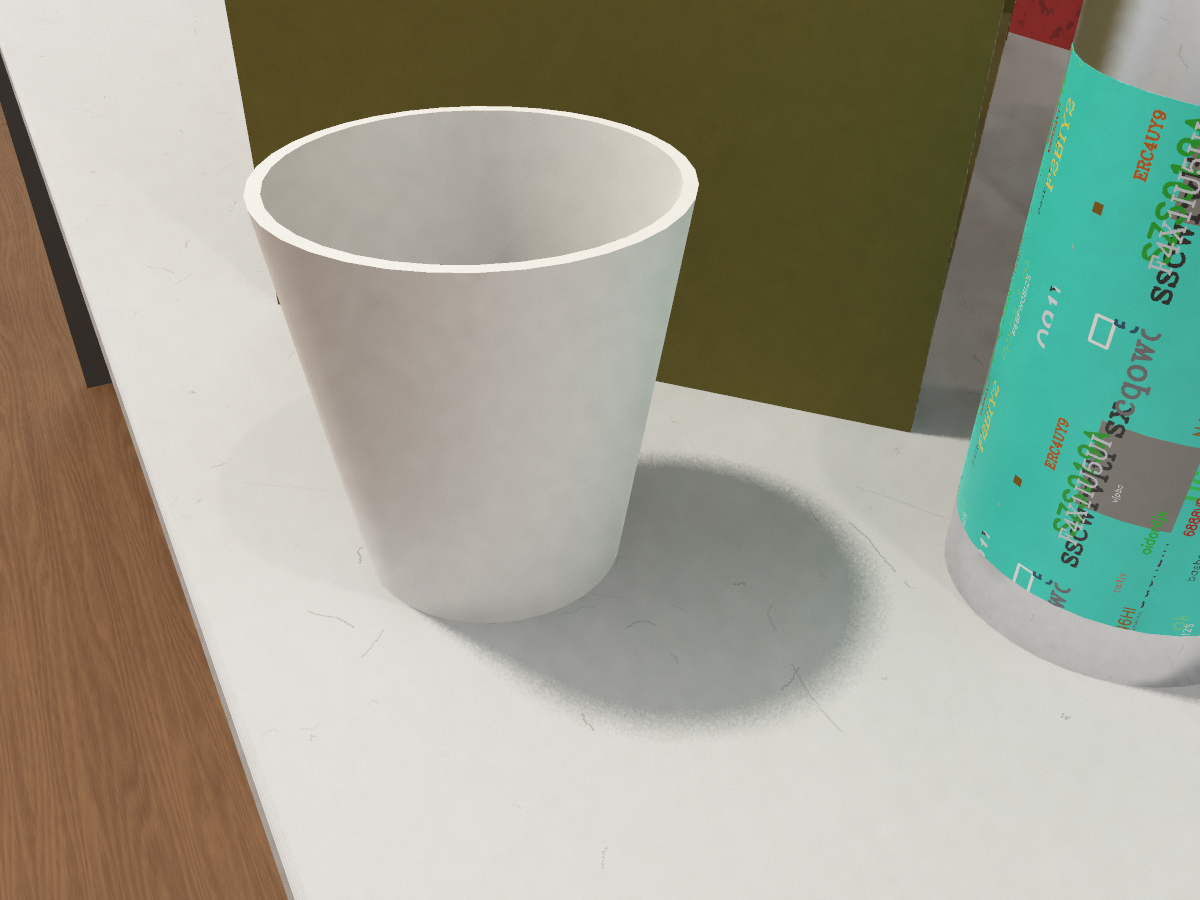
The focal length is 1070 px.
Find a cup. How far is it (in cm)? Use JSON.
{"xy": [485, 361], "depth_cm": 18.7}
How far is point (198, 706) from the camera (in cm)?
119.8
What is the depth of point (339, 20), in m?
0.30
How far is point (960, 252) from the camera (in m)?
0.40
